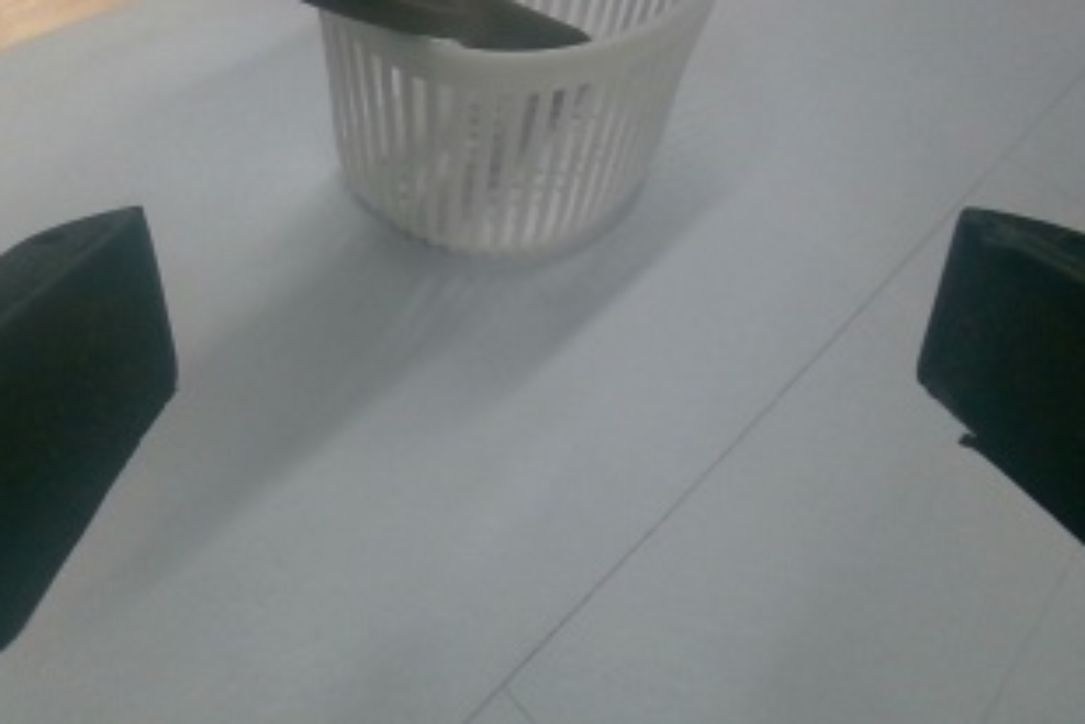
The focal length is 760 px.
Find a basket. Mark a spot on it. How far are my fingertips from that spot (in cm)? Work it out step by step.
Where the fingertips would meet: pixel (530, 271), depth ≈ 10.8 cm
Basket: pixel (495, 141), depth ≈ 21.0 cm
Forward = object depth - fingertip depth = 21.0 - 10.8 = 10.2 cm
Right of the fingertips ≈ -0.5 cm
Down from the fingertips ≈ -4.0 cm
Total distance = √(forward² + right² + down²) = √(10.2² + (-0.5)² + (-4.0)²) = 11.0 cm
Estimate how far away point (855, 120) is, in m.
0.329
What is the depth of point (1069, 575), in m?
0.224
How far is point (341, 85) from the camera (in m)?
0.227
